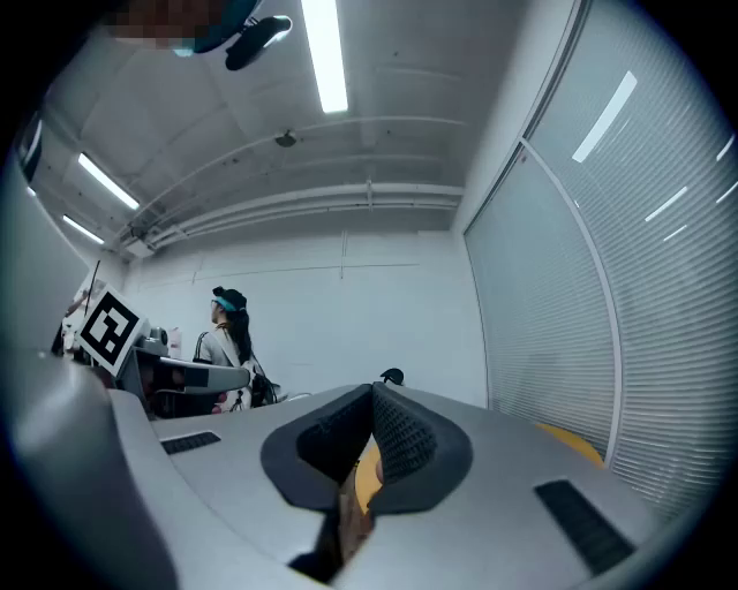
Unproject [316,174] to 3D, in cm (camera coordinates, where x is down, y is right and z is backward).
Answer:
(-195.9, -89.2, -244.7)

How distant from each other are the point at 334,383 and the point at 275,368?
2.391ft

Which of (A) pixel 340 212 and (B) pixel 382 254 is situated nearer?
(B) pixel 382 254

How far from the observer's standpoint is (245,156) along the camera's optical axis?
1990 millimetres

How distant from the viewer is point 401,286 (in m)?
2.007

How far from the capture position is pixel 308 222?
237.3 cm

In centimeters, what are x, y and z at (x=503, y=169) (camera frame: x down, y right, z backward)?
(-99.5, 105.1, -101.3)

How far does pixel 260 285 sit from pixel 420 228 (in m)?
2.302

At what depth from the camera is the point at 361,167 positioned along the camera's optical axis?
93.24 inches

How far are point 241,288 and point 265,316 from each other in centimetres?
62.0

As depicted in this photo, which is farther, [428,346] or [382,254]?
[382,254]

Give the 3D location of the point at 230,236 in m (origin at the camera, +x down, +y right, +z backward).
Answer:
(-0.990, -2.412, -2.423)

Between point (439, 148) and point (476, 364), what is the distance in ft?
9.715

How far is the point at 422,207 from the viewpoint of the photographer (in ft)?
6.464

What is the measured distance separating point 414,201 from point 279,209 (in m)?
1.645

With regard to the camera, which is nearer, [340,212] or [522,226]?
[522,226]

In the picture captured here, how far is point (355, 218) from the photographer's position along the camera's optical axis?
236.3 centimetres

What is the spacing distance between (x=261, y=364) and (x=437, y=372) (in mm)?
2000

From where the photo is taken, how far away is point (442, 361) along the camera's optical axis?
171.3 cm

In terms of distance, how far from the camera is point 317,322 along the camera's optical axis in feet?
6.279

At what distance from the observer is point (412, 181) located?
2.370 m

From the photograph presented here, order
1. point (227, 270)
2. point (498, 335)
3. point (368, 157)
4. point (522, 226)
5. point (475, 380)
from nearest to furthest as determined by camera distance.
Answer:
point (522, 226) → point (498, 335) → point (475, 380) → point (368, 157) → point (227, 270)

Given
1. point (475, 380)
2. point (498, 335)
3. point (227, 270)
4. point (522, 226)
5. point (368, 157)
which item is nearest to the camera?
point (522, 226)
